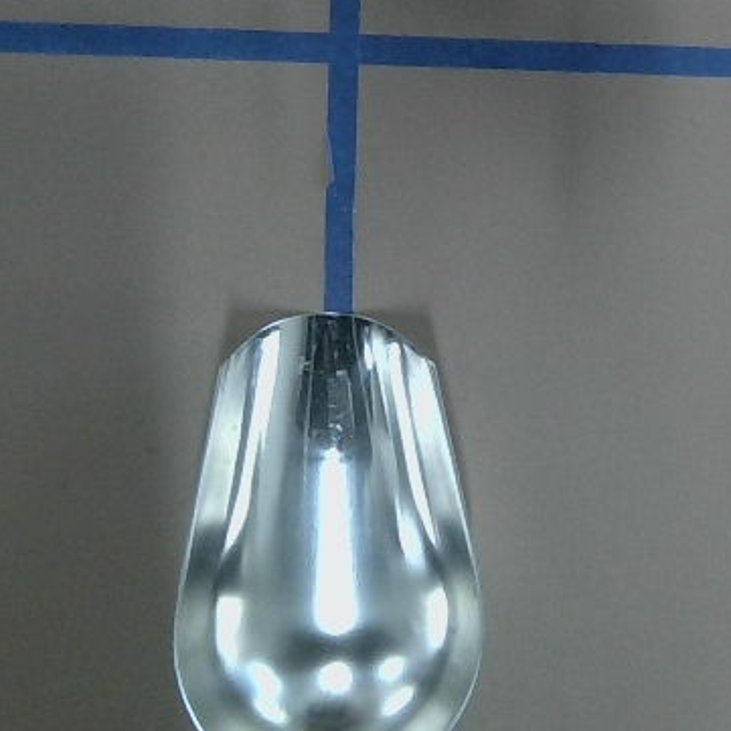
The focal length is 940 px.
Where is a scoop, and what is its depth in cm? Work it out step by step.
Location: (327, 557)
Endpoints: (187, 545), (472, 545)
Size in pixels = 472 - 187 = 285 px
True size: about 9.5 cm
Depth = focal length * true size / size in pixels = 940 * 9.5 / 285 = 31.3 cm
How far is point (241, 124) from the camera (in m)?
0.312
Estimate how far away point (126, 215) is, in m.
0.312
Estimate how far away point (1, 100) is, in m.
0.304
